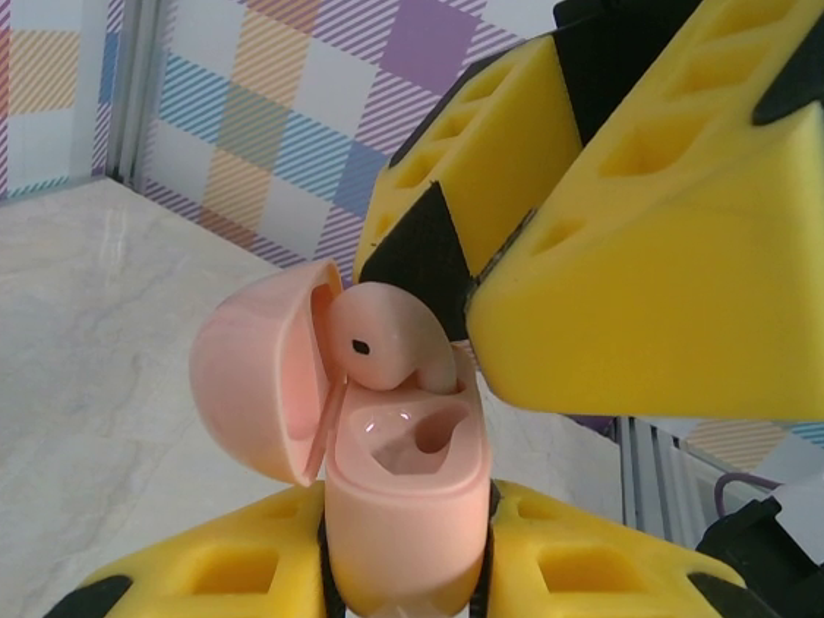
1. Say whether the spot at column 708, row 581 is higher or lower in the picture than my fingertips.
The spot at column 708, row 581 is lower in the picture.
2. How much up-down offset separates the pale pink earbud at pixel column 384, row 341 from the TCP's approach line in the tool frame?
In the wrist view, the vertical jog that puts the tool tip in line with the pale pink earbud at pixel column 384, row 341 is 1.3 inches up.
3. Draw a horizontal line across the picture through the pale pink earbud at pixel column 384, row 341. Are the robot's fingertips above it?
No.
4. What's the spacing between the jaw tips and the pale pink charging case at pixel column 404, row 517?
The gap from the gripper tips to the pale pink charging case at pixel column 404, row 517 is around 1.3 inches.
